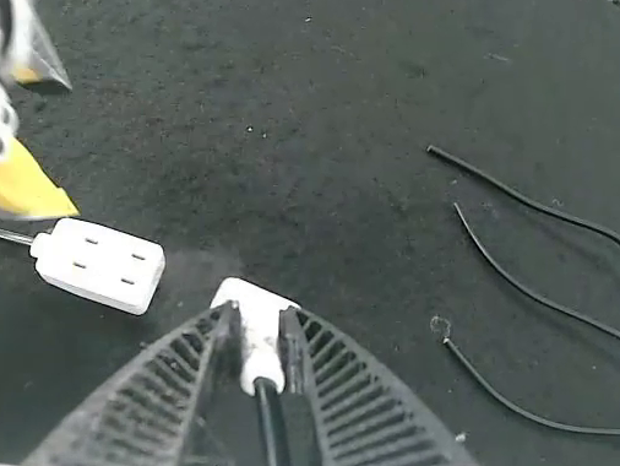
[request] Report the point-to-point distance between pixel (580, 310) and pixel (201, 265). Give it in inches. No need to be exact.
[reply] about 8 inches
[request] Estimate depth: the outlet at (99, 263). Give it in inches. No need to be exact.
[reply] about 10 inches
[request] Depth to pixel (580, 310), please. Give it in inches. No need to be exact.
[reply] about 12 inches
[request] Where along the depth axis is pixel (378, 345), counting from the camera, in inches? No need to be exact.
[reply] about 11 inches
